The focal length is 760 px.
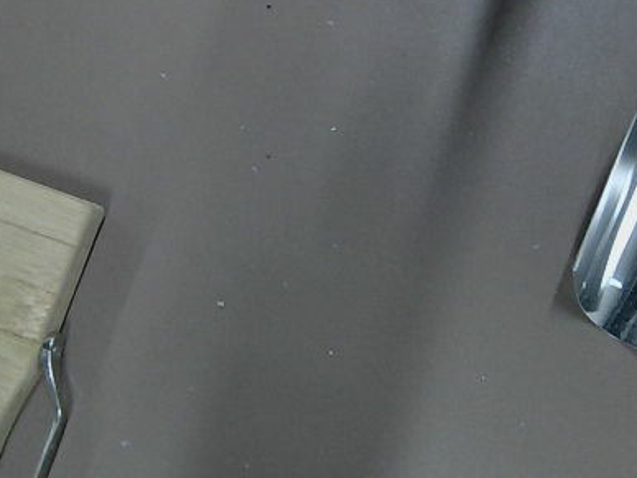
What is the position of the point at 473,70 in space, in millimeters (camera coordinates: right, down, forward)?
(73, -80, 354)

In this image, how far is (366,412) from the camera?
1.146 ft

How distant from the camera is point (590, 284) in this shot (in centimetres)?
32.4

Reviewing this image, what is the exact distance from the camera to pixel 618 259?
320 millimetres

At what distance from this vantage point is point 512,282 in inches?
13.57

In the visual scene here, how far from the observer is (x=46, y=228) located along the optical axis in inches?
14.03

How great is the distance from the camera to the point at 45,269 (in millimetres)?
355

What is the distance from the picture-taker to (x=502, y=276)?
1.134ft

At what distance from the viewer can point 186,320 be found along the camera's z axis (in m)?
0.363

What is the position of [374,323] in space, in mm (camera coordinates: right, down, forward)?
(26, 39, 352)

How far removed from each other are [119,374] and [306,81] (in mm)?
161

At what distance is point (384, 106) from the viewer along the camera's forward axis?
35.8 centimetres

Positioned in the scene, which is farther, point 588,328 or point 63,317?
point 63,317

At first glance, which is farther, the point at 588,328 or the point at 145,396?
the point at 145,396

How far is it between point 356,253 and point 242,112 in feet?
0.283

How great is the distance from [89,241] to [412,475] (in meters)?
0.181

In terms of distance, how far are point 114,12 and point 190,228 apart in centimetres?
11.3

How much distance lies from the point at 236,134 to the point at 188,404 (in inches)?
4.99

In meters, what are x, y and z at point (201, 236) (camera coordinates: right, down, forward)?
(-0.054, -0.001, 0.365)

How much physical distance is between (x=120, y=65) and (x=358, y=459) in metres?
0.217
